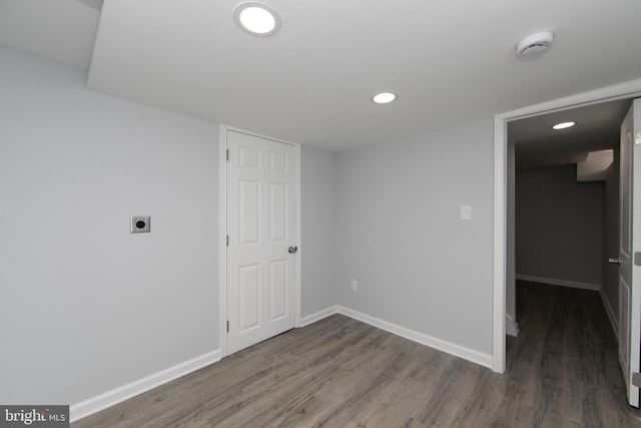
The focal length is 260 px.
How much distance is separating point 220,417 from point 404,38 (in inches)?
97.8

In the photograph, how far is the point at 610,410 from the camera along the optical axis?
175cm

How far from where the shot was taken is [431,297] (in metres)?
2.70

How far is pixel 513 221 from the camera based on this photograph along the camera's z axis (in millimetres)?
2996

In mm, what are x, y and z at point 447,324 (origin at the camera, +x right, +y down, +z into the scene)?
(1258, 1094, 2582)

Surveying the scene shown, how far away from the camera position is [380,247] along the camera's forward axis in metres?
3.13

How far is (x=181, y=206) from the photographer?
86.1 inches

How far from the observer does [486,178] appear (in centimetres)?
231

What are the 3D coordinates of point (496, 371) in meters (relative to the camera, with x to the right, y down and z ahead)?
(1.49, 1.33, 2.21)

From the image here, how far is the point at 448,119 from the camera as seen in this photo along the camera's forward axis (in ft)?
7.63

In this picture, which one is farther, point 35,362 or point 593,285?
point 593,285

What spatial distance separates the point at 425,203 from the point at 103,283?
9.28 feet

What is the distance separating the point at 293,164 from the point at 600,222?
5.36 metres

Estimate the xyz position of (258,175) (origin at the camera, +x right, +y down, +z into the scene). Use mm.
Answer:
(-646, -399, 2727)

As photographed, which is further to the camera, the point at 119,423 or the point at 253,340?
the point at 253,340

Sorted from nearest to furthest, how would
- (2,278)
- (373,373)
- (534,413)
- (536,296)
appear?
(2,278)
(534,413)
(373,373)
(536,296)

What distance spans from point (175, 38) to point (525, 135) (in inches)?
130

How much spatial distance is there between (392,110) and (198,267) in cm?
212

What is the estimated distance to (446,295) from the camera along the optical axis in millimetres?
2590

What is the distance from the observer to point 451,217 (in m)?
2.55

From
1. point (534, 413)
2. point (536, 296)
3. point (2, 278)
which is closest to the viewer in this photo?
point (2, 278)

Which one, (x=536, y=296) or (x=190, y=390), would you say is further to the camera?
(x=536, y=296)

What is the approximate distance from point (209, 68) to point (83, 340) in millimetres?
1933
